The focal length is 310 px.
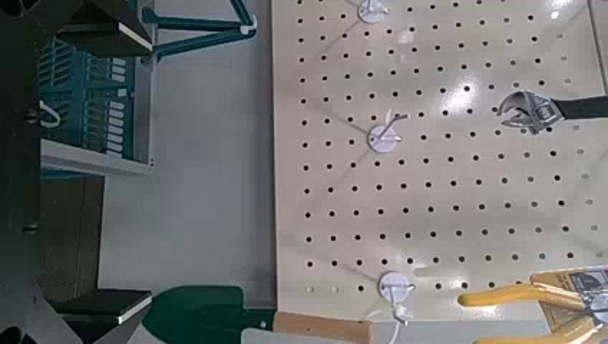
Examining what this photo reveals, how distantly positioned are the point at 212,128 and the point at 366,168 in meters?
0.220

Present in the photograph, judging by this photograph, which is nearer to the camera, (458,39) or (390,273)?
(390,273)

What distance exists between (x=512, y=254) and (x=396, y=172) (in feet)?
0.513

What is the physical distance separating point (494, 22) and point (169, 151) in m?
0.461

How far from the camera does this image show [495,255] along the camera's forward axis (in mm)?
347

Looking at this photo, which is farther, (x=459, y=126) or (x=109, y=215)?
(x=109, y=215)

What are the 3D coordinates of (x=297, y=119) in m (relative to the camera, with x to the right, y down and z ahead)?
(-0.010, -0.069, 0.396)

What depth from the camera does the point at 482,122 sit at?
37.0 cm

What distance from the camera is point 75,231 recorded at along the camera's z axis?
15.72 inches

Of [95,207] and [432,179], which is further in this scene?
[95,207]

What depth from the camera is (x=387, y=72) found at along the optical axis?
39.2 cm

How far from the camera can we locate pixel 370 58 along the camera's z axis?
0.398 m

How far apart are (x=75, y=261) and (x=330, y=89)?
1.307 ft

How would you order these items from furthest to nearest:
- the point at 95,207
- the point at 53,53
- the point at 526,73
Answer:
1. the point at 95,207
2. the point at 526,73
3. the point at 53,53

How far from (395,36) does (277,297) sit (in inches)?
14.10

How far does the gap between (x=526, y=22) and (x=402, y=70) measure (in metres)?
0.165

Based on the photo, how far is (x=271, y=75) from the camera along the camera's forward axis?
43.8 centimetres

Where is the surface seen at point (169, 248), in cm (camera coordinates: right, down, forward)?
(-18.3, 10.1, 41.8)

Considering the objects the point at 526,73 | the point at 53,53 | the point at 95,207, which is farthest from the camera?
the point at 95,207

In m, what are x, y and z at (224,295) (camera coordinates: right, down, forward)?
(-0.102, 0.154, 0.390)

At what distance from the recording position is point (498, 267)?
345mm

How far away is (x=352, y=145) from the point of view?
1.256 feet

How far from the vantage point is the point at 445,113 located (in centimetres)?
37.7
